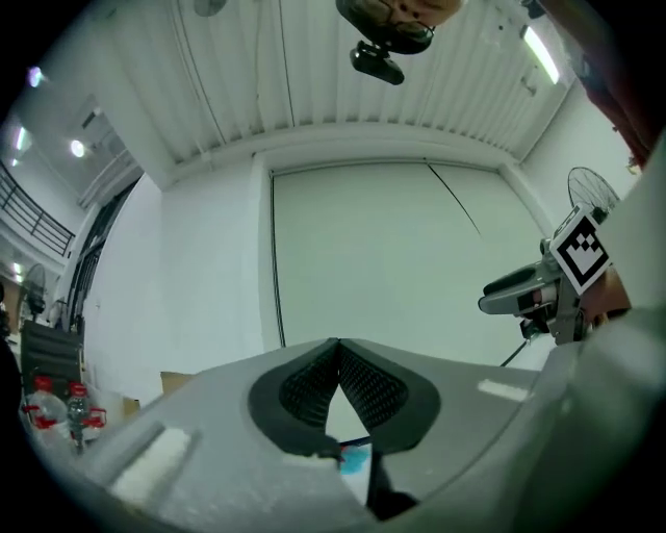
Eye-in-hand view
### the depth at the surface at column 225, row 147? Tell me briefly.
112.8 centimetres or so.

### the depth at the surface at column 361, row 222? Tell me briefly.
112.0 centimetres or so.

### the depth at the surface at column 211, row 197? Tell me briefly.
99.9 centimetres or so.

